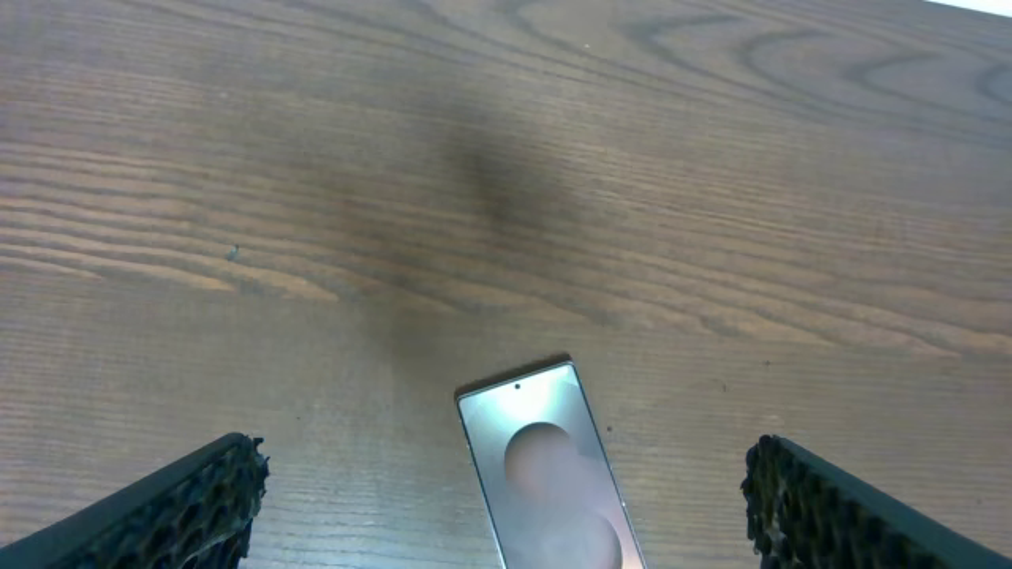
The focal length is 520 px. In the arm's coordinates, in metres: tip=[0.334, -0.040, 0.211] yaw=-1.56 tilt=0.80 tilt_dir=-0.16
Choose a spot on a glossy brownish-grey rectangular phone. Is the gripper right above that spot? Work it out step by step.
Glossy brownish-grey rectangular phone: at (554, 500)
Spot straight below the gripper: (442, 462)
Gap right in the picture ≈ 0.064 m
Gap up in the picture ≈ -0.021 m
Picture right, in the arm's axes = (cos(yaw), sin(yaw)) = (cos(-1.56), sin(-1.56)) = (0.011, -1.000)
Picture up, in the arm's axes = (-sin(yaw), cos(yaw)) = (1.000, 0.011)
Move = gap right · picture right + gap up · picture up = 0.064 · (0.011, -1.000) + (-0.021) · (1.000, 0.011) = (-0.020, -0.064) m
Target = tip + move = (0.334, -0.040) + (-0.020, -0.064) = (0.314, -0.104) m
Distance to move = √((-0.020)² + (-0.064)²) = 0.067 m
Lined up (within 0.02 m)? 0.067 ≥ 0.02, so no
